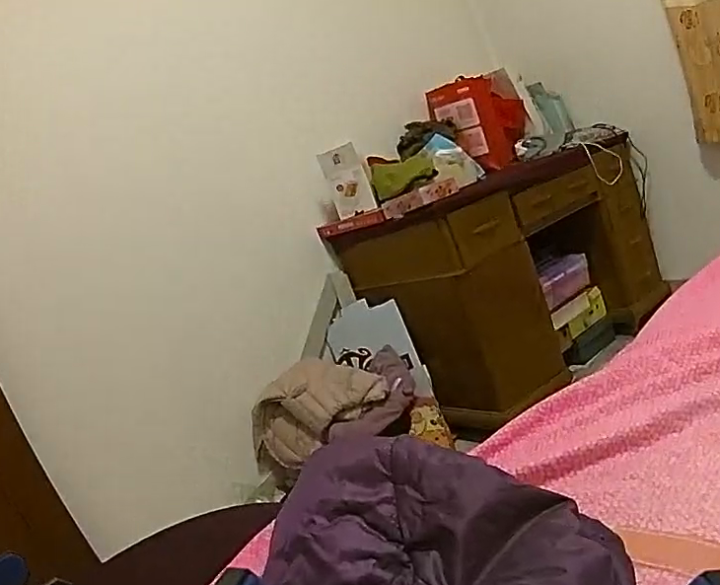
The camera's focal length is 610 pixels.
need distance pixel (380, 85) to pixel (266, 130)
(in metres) 0.452 m
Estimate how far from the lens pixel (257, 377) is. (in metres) 1.672 m
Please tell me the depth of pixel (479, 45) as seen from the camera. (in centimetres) 221.2 cm
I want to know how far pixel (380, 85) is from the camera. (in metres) 1.966 m
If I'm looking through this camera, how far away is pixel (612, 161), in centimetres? 184.8 cm
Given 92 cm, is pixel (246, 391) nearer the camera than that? No
